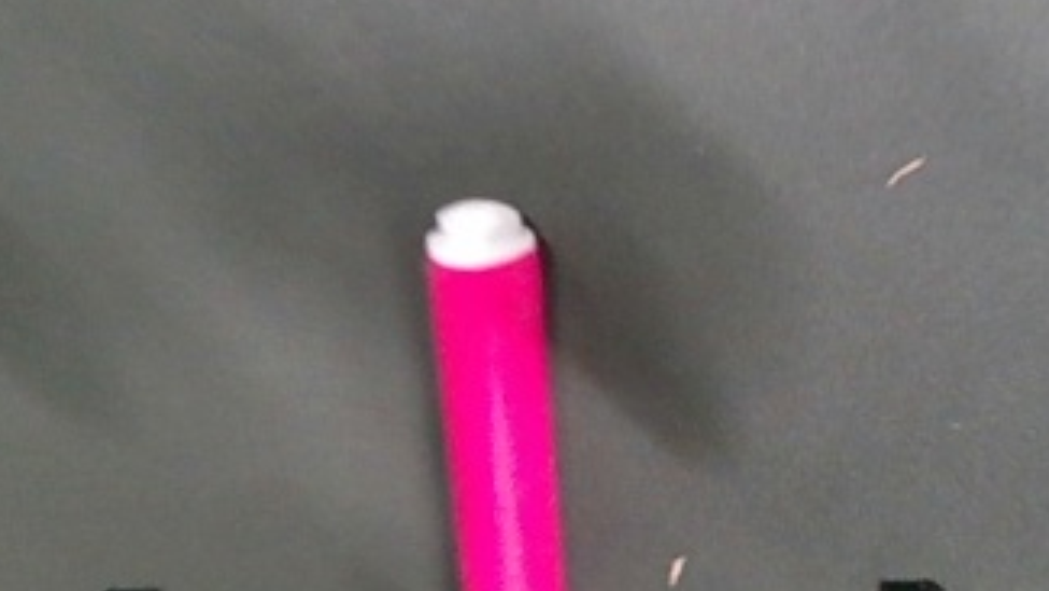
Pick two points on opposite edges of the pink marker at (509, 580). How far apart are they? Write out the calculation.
Actual size ≈ 1.5 cm
Edges: (459, 584), (562, 576)
Size in pixels = √((562 - 459)² + (584 - 576)²) = 103 px
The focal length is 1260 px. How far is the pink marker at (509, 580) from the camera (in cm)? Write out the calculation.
Distance from the camera = focal length × actual size / size in pixels = 1260 × 1.5 / 103 = 18.3 cm
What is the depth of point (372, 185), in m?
0.18
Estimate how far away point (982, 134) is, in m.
0.17
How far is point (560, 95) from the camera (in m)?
0.17
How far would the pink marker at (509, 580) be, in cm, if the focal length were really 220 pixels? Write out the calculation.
Distance from the camera = focal length × actual size / size in pixels = 220 × 1.5 / 103 = 3.2 cm
